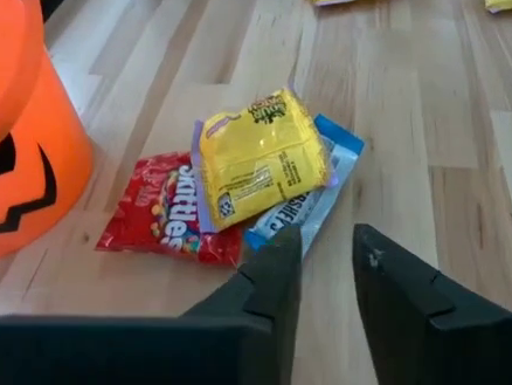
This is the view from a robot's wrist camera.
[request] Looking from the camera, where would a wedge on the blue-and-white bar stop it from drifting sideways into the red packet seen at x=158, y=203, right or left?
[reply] left
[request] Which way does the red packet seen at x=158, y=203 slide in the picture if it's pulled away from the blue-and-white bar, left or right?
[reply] left
